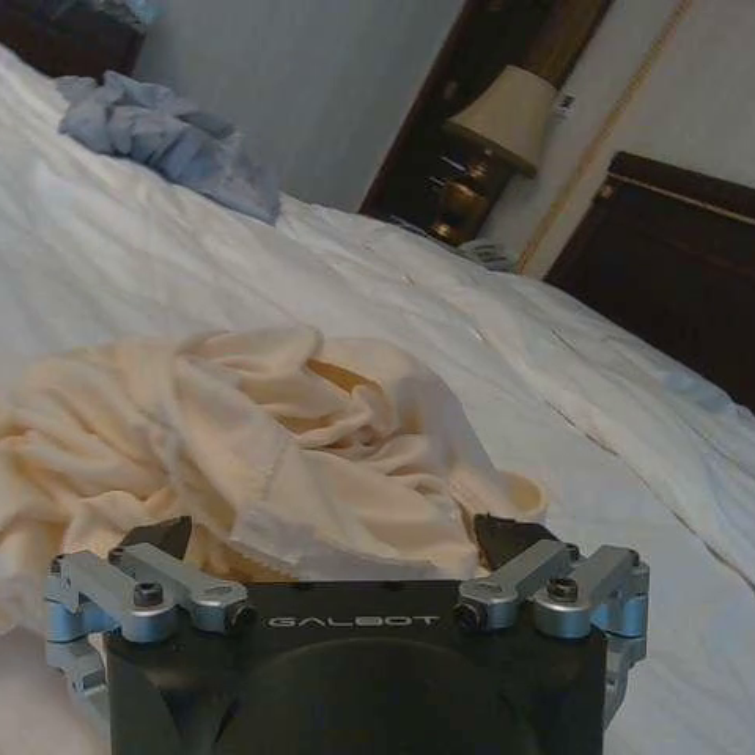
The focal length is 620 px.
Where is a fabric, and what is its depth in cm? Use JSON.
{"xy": [132, 118], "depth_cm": 100.8}
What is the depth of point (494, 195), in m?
2.811
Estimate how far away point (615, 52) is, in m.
2.436
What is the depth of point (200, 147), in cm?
107.0
